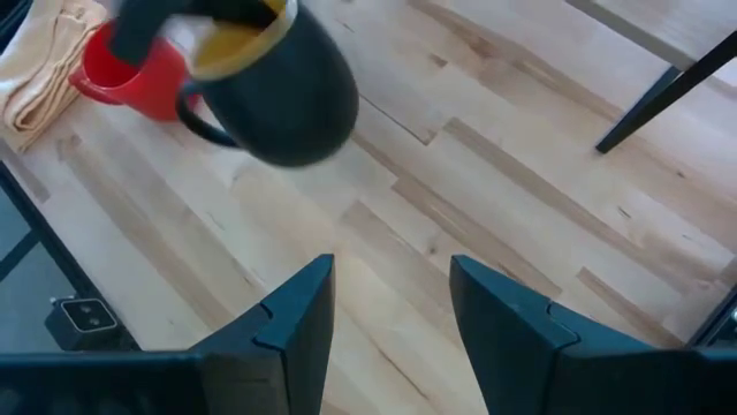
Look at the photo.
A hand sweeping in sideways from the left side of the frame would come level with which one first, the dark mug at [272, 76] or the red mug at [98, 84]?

The red mug

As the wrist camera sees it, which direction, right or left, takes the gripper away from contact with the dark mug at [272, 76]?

Right

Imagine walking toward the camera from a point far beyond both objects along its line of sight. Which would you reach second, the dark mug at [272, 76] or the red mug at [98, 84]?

The dark mug

